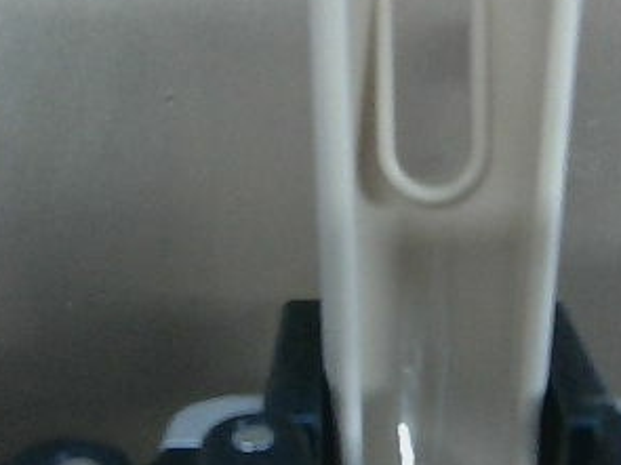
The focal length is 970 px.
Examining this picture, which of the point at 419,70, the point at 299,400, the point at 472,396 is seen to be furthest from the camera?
the point at 419,70

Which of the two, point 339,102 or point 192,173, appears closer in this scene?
point 339,102

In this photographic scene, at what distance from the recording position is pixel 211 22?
0.198 m

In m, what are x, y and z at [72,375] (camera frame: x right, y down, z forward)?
(-0.049, 0.029, 0.206)

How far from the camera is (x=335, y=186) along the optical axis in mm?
131

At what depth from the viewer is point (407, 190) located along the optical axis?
0.149 meters

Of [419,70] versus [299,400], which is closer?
[299,400]

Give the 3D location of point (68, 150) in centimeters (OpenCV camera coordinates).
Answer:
(-5.0, -1.7, 20.1)

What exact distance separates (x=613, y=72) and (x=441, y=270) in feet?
0.252

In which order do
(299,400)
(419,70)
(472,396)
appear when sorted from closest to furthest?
(299,400), (472,396), (419,70)

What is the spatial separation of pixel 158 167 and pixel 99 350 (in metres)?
0.040

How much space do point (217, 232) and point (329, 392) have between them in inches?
2.95

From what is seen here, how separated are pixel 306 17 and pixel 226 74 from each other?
0.020m

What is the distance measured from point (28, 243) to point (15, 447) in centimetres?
4.2

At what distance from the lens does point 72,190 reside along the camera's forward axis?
0.663 feet

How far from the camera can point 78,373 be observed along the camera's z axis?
0.676ft

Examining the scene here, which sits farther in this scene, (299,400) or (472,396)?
(472,396)

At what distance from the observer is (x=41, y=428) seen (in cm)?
20.8

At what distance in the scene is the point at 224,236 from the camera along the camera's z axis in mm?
203

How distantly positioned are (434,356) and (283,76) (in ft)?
0.241

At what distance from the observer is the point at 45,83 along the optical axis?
0.200m

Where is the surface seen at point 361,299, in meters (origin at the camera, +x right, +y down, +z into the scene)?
(0.008, 0.010, 0.149)

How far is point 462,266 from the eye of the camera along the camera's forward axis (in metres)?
0.149
